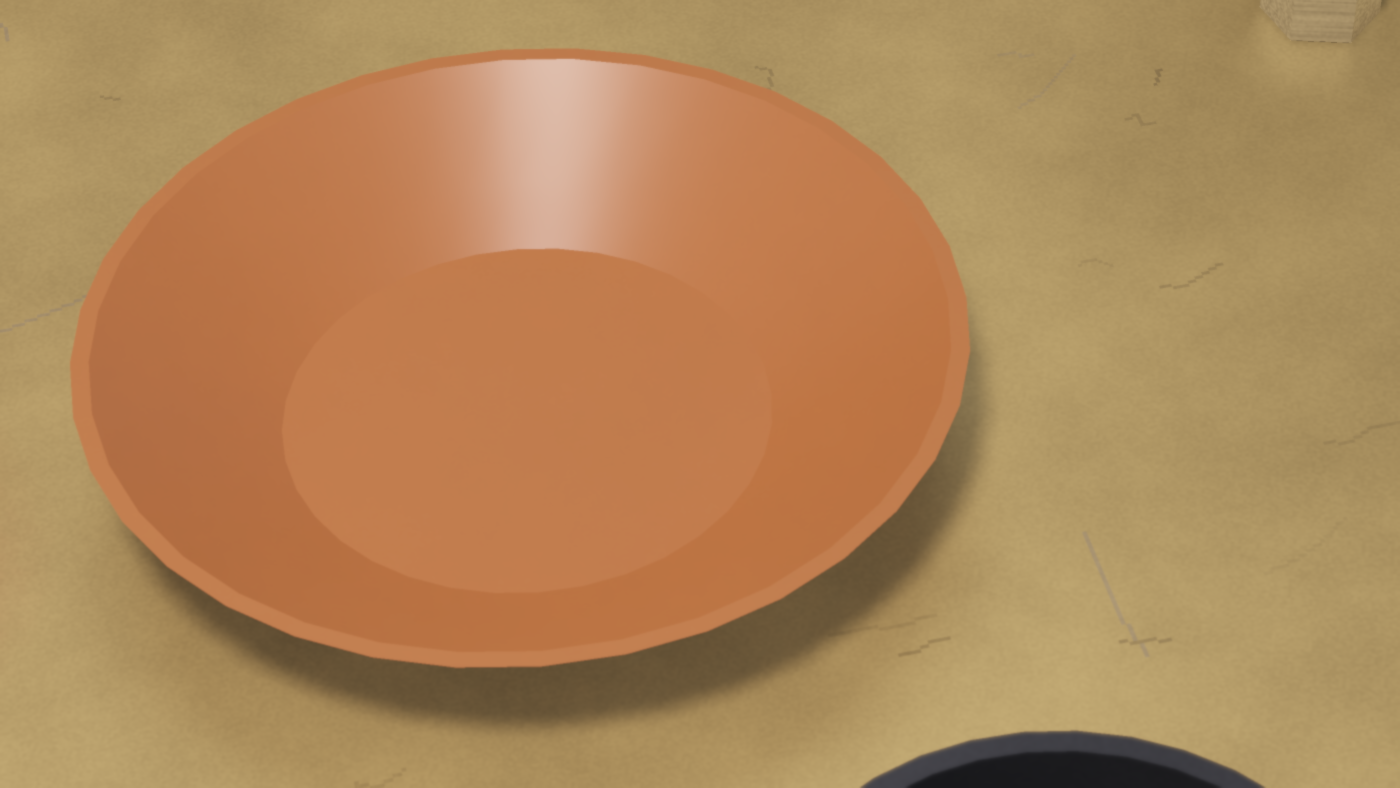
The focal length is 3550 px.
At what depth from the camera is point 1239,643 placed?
55.0cm

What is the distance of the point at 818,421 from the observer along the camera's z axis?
1.888 feet

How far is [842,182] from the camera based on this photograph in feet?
1.970

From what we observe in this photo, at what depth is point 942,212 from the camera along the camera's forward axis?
62.4cm

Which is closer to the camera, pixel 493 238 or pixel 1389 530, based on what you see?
pixel 1389 530

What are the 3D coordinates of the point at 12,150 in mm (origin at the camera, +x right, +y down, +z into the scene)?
(-125, -44, 643)

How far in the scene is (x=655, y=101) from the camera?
0.618m

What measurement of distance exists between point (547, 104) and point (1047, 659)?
14.1cm

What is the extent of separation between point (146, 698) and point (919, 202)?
152 millimetres

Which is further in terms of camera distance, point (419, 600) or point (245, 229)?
point (245, 229)

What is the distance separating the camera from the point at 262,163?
608 mm

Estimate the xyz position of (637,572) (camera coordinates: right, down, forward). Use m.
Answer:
(-0.010, 0.028, 0.558)

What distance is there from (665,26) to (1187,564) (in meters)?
0.163

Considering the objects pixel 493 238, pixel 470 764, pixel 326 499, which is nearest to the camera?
pixel 470 764

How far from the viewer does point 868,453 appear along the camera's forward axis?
1.834 feet

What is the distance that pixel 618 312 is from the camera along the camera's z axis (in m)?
0.602
